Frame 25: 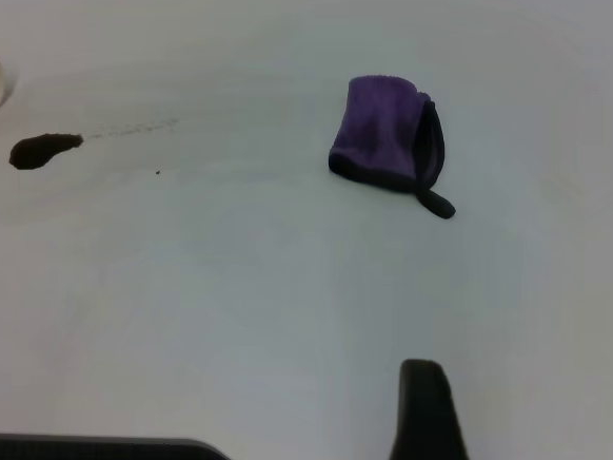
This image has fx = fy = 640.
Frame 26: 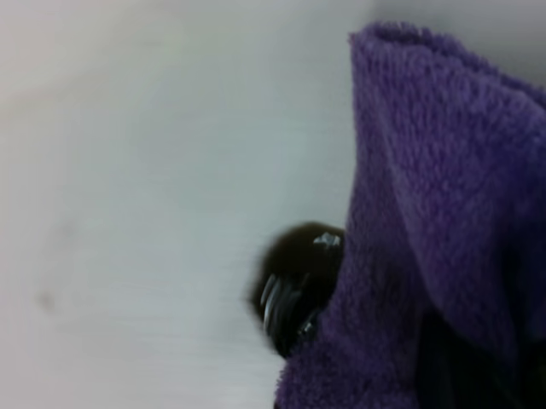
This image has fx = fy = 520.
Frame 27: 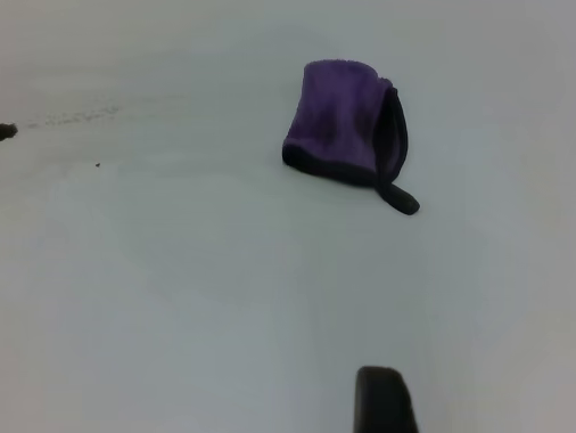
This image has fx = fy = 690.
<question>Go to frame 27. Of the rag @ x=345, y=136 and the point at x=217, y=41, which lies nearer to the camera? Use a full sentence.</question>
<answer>Looking at the rag @ x=345, y=136 and the point at x=217, y=41, what sits nearer the lens is the rag @ x=345, y=136.</answer>
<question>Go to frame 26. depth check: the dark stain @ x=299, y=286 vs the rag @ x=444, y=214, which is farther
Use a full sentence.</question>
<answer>Checking the dark stain @ x=299, y=286 against the rag @ x=444, y=214, the farther from the camera turns out to be the dark stain.</answer>
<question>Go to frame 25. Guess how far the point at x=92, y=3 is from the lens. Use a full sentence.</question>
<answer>The estimated depth of the point at x=92, y=3 from the camera is 73.3 centimetres.</answer>
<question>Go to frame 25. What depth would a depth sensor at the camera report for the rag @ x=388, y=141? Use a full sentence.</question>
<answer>The rag @ x=388, y=141 is at a depth of 58.5 centimetres.</answer>
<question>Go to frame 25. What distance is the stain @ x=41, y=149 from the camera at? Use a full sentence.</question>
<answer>The distance between the camera and the stain @ x=41, y=149 comes out to 62.0 centimetres.</answer>
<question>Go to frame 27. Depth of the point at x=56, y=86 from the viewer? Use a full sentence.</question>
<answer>The distance between the camera and the point at x=56, y=86 comes out to 64.7 centimetres.</answer>
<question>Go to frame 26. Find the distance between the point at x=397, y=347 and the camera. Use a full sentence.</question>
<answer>The estimated depth of the point at x=397, y=347 from the camera is 11.6 centimetres.</answer>
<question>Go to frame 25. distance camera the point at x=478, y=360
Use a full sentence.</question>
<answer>From where the picture was taken, the point at x=478, y=360 is about 49.6 centimetres away.</answer>
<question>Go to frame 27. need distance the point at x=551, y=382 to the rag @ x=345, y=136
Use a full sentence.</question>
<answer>Measured point to point, the point at x=551, y=382 and the rag @ x=345, y=136 are 24.6 centimetres apart.</answer>
